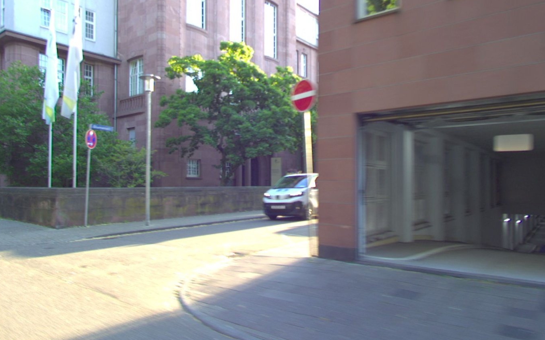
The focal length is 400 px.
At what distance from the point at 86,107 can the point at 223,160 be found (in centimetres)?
789

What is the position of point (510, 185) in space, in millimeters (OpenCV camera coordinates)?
(13679, 905, 24025)

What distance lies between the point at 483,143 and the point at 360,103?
1073cm

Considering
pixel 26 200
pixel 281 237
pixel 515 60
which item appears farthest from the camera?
pixel 26 200

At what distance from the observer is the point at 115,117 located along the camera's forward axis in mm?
26596

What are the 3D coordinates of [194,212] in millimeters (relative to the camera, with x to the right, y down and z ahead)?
(-3269, 1724, 16505)

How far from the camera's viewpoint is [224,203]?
18070 millimetres

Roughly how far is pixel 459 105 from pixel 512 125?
499 centimetres

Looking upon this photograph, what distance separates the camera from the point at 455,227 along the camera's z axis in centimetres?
1396

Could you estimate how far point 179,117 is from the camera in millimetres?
19906

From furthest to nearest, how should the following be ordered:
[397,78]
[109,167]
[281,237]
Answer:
[109,167], [281,237], [397,78]

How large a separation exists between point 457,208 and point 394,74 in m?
9.43

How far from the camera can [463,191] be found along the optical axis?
1430 centimetres

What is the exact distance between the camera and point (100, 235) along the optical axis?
37.0 feet

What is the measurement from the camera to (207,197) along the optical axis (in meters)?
17.2

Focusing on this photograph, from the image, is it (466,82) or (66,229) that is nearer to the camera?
(466,82)

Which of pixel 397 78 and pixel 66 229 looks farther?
pixel 66 229

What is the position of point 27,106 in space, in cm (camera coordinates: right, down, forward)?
(-1270, -321, 2006)

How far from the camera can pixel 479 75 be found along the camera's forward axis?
19.0 feet

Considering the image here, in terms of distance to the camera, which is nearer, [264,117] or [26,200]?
[26,200]

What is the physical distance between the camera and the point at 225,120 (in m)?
22.6

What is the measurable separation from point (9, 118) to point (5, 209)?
4.34 meters

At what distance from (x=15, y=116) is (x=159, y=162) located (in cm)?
775
